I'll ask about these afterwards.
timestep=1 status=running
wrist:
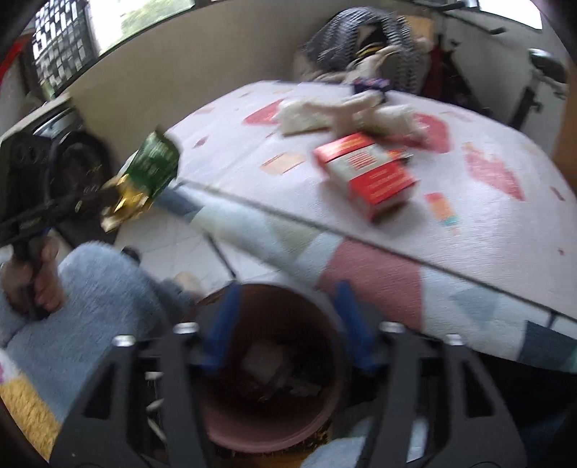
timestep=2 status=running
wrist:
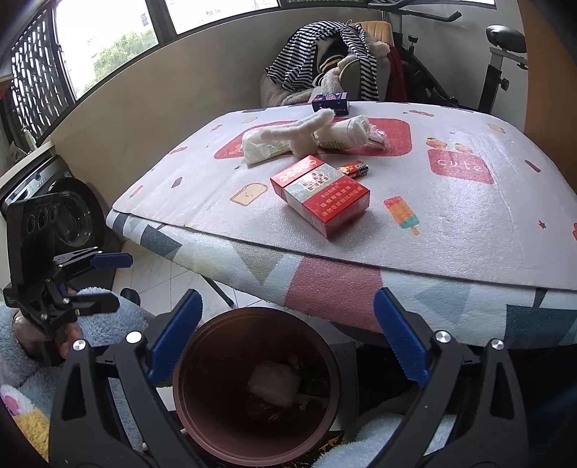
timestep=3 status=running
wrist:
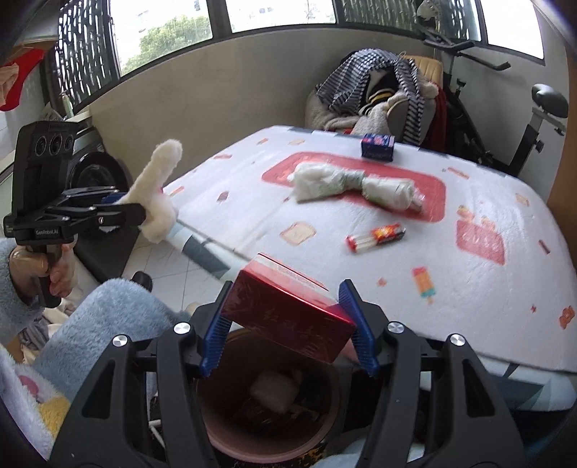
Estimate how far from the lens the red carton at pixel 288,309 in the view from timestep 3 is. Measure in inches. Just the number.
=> 3.3
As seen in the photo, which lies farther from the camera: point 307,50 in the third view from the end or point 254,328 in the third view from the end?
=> point 307,50 in the third view from the end
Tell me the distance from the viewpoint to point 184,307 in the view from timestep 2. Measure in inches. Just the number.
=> 3.6
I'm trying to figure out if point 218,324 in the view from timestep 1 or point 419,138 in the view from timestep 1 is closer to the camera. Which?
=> point 218,324 in the view from timestep 1
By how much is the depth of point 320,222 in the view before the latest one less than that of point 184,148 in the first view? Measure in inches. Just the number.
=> 7.1
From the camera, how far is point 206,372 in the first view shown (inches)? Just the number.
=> 2.6
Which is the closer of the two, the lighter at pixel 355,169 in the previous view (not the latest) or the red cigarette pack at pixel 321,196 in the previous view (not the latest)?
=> red cigarette pack
